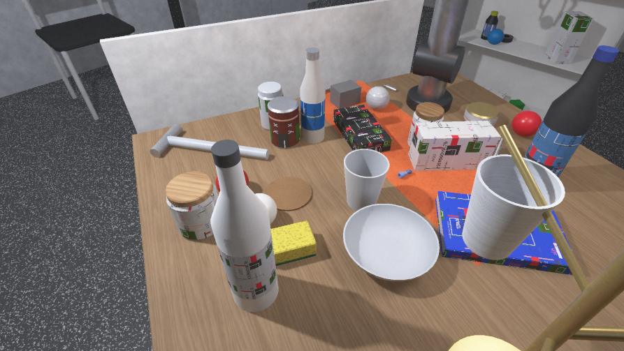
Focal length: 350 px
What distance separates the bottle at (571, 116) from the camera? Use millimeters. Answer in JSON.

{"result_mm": 633}

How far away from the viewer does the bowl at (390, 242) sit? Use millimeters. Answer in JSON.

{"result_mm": 651}

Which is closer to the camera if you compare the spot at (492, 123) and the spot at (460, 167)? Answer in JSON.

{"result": "spot at (460, 167)"}

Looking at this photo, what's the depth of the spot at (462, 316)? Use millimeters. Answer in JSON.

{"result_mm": 548}

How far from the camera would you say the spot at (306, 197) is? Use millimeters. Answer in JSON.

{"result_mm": 740}

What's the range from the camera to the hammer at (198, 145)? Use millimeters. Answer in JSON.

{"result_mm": 854}

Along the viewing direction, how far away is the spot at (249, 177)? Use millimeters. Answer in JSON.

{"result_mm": 795}

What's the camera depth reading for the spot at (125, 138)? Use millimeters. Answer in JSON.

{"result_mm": 2015}

